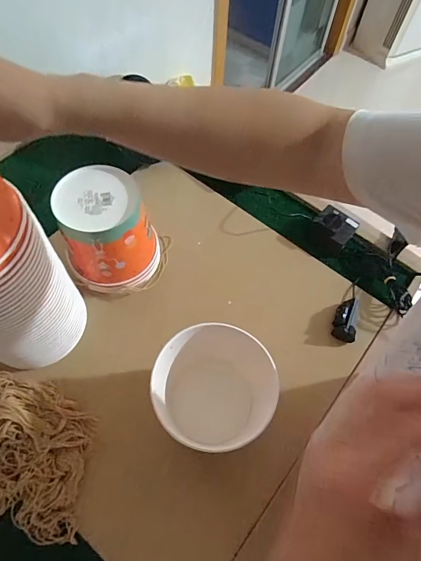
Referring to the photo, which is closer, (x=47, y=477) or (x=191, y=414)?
(x=47, y=477)

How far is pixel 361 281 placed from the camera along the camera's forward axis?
725 mm

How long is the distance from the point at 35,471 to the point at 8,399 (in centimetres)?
11.3

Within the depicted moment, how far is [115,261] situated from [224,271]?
0.265m

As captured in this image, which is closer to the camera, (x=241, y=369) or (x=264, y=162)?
(x=264, y=162)

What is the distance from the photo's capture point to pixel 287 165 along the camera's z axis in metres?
0.321

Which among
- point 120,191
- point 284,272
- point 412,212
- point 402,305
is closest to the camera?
point 412,212

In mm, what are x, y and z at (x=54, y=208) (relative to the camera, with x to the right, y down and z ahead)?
(-226, -103, 541)

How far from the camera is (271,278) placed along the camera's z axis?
30.37 inches

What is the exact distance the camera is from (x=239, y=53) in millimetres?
2211

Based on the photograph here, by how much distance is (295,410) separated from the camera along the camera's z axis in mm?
592

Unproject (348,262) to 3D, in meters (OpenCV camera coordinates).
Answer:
(0.284, -0.035, 0.738)

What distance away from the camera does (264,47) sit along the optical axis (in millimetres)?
2224

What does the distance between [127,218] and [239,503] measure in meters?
0.460

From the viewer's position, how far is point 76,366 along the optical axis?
0.835 metres

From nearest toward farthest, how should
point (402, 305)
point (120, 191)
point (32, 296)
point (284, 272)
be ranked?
point (32, 296), point (120, 191), point (402, 305), point (284, 272)

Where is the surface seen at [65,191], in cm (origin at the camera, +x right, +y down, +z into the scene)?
(-21.7, -13.2, 56.0)

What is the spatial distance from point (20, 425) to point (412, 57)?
2859 mm

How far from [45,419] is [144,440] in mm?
148

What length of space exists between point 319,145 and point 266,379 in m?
0.391

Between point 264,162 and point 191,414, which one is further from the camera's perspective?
point 191,414

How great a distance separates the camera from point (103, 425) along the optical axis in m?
0.555

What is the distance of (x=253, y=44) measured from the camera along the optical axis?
7.198 feet
